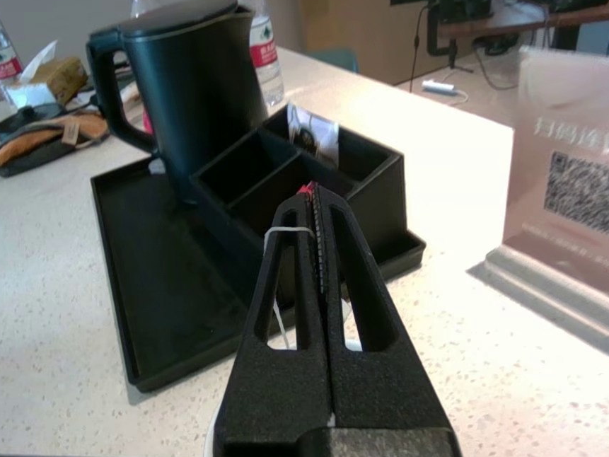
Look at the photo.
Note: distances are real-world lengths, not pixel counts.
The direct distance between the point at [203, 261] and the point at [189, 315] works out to 7.1 centimeters.
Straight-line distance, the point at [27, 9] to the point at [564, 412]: 208.4 centimeters.
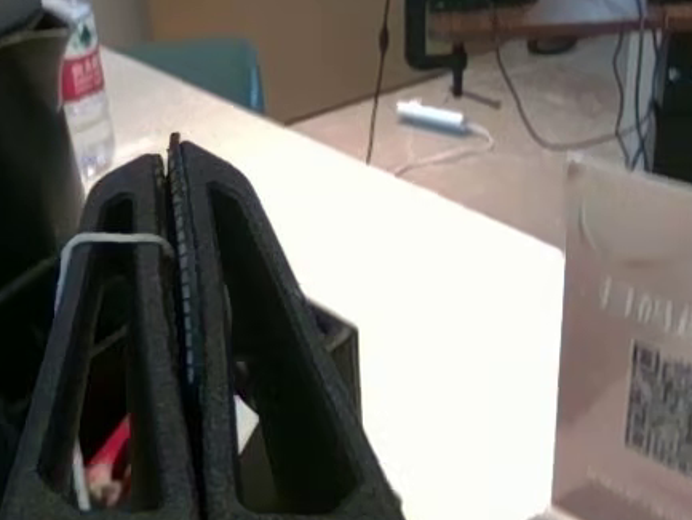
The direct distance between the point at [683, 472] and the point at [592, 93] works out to 259.2 centimeters.
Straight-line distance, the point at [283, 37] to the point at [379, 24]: 30.4 centimeters.
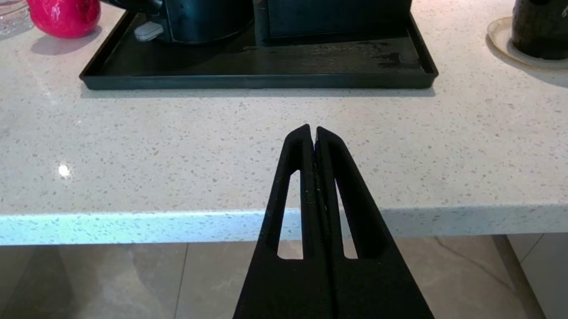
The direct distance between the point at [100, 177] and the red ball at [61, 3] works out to 24.7 centimeters.
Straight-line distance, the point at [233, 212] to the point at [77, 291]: 116.5 centimeters.
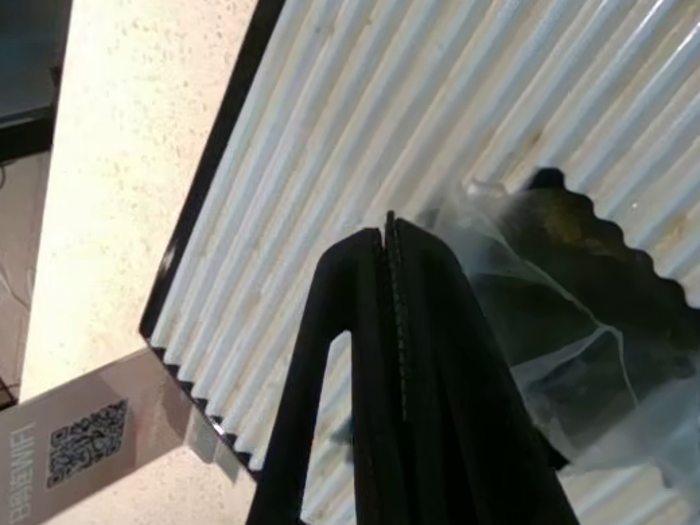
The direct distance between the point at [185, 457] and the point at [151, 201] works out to 16.4 centimeters.
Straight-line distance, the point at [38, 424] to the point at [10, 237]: 220.6 centimeters.
